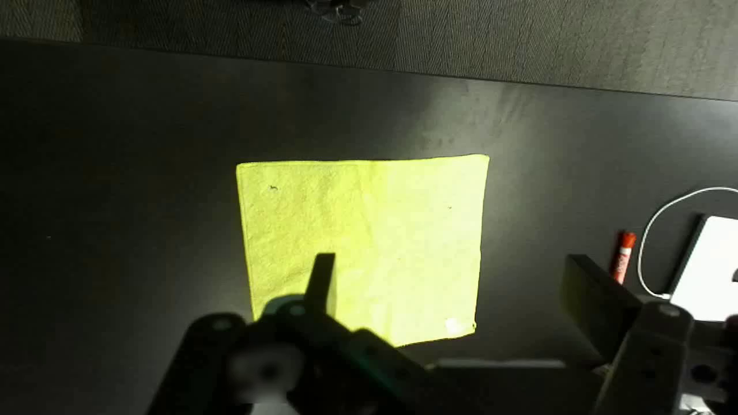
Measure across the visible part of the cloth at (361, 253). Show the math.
True span: about 36.1 cm
Edges: (246, 257), (479, 249)
Apparent span = sqrt((479 - 246)^2 + (257 - 249)^2) = 233 px
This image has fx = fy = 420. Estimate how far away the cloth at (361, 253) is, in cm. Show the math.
Depth = focal length * true span / apparent span = 420 * 36.1 / 233 = 65.1 cm
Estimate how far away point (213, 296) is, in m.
0.594
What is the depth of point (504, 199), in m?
0.668
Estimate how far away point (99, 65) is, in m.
0.465
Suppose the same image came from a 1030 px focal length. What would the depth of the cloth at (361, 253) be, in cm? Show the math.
Depth = focal length * true span / apparent span = 1030 * 36.1 / 233 = 159.6 cm
